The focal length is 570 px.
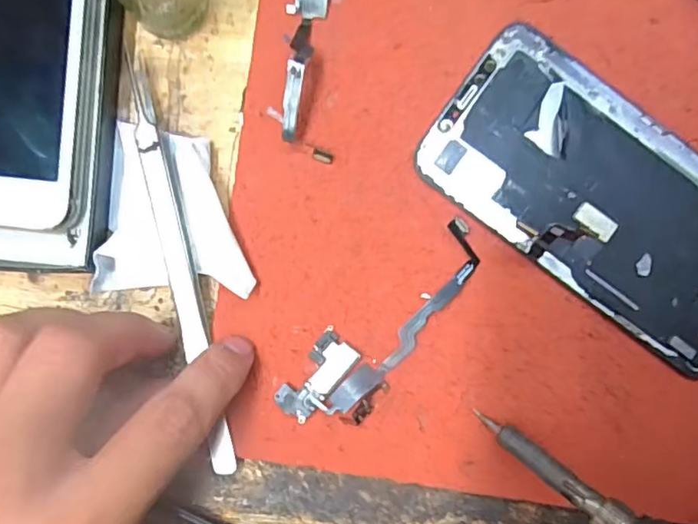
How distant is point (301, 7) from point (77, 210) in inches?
4.36

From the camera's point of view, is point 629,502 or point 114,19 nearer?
point 629,502

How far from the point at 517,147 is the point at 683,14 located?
0.08 meters

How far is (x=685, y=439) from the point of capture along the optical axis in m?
0.21

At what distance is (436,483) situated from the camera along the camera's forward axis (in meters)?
0.21

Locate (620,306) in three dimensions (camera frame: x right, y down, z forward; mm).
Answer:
(103, 17, 213)

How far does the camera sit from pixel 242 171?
0.735 ft

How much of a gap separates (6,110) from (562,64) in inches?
7.90

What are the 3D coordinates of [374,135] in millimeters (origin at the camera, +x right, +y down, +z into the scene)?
(10, -46, 224)

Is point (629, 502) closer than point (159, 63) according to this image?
Yes

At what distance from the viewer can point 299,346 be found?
0.708 feet

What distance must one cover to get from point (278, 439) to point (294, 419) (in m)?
0.01

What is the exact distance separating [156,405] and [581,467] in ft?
0.52

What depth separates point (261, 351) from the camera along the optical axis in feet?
0.71

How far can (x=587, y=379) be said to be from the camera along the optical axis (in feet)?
0.69

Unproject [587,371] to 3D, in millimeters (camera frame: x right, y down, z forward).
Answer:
(92, 42, 212)

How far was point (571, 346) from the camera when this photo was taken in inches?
8.42

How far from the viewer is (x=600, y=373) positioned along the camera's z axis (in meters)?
0.21

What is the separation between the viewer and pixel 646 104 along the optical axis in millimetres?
223

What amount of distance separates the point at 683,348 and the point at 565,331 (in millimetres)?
44
